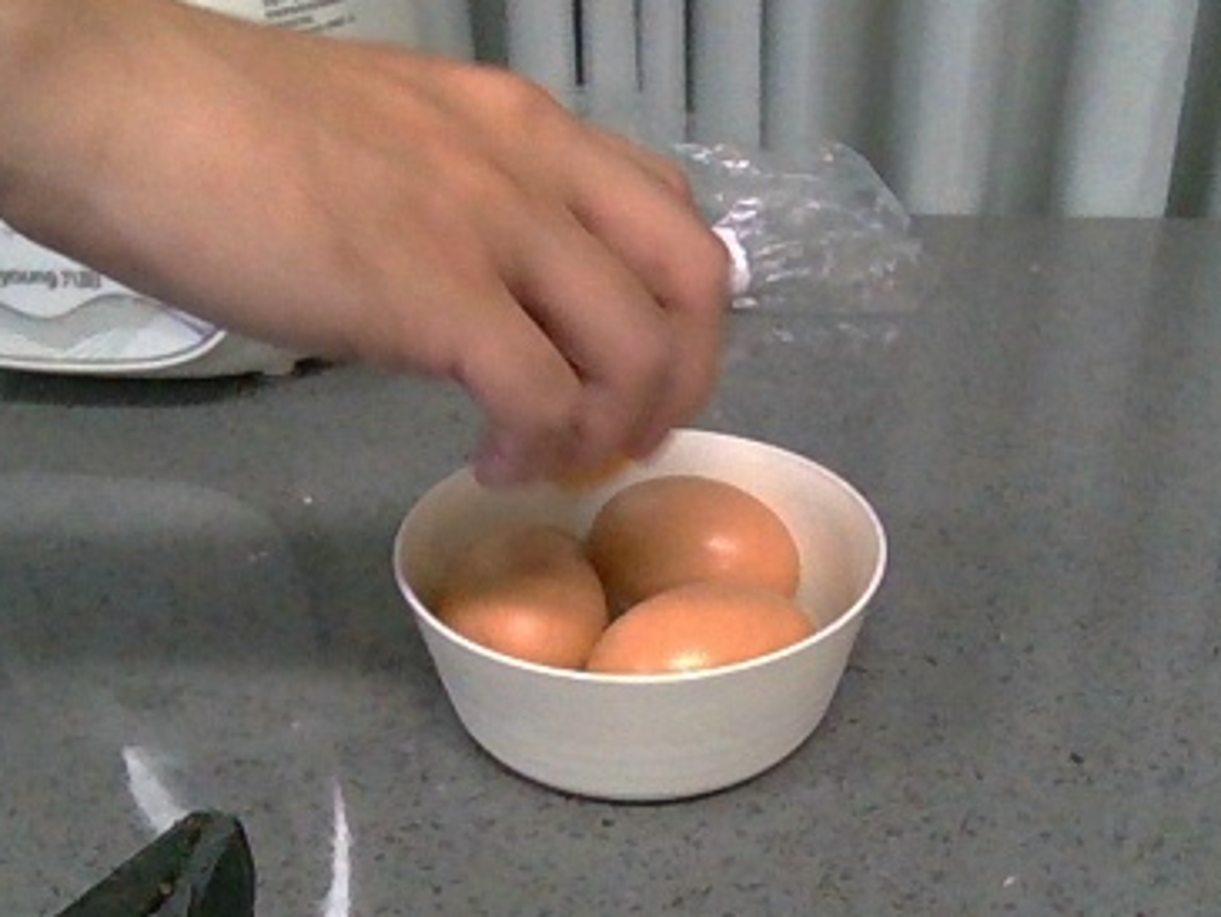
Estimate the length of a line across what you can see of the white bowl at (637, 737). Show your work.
Real span ≈ 10.6 cm
Edges: (434, 658), (879, 580)
Span in pixels = √((879 − 434)² + (658 − 580)²) = 452 px
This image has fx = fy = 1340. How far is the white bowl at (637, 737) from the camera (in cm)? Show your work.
Distance = focal length × real span / span in pixels = 1340 × 10.6 / 452 = 31.4 cm
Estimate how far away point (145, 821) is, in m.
0.305
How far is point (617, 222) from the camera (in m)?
0.256
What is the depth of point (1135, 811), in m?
0.307
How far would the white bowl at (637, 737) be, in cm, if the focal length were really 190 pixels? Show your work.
Distance = focal length × real span / span in pixels = 190 × 10.6 / 452 = 4.5 cm
